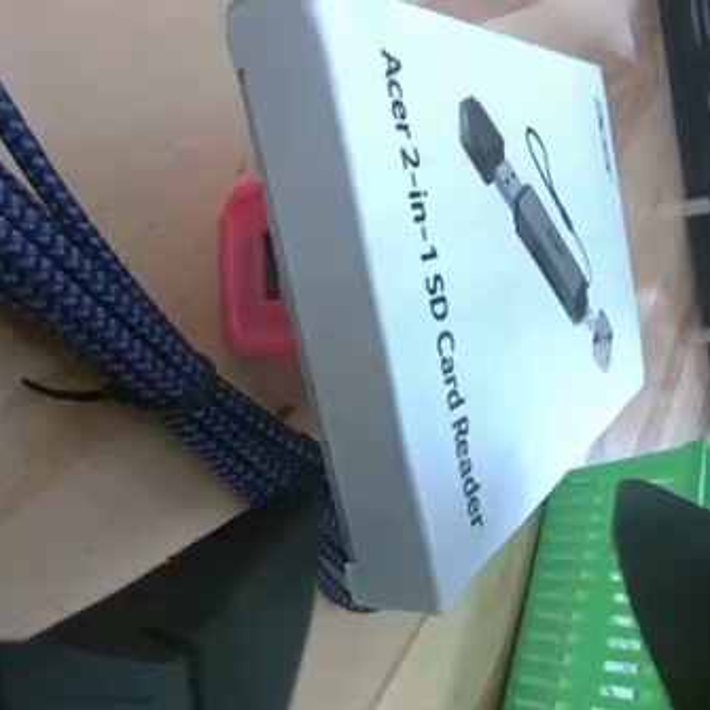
alignment move for the green basket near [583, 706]?
right: 0.041 m; down: 0.102 m
Please report the distance between the fingertips and the pink charger block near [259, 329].
0.049 m
How much does the wrist need to advance for the fingertips to be even with the green basket?
0.059 m
